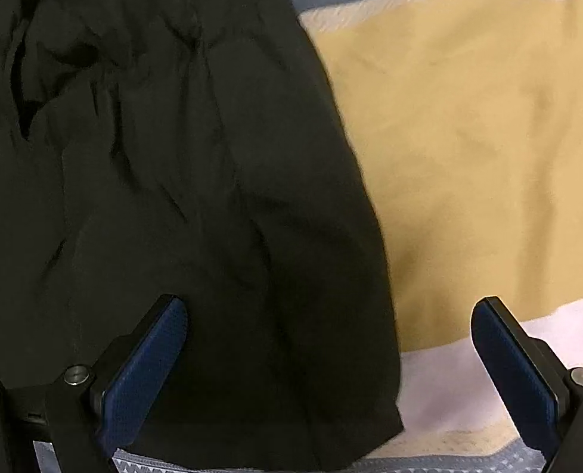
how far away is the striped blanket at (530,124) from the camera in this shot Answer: About 14.1 cm.
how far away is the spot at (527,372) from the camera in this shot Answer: About 7.1 cm.
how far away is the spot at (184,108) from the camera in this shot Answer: About 13.4 cm.
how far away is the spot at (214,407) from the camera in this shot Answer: About 12.8 cm.
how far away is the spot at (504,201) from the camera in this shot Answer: About 14.8 cm.
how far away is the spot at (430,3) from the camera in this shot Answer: About 14.1 cm.
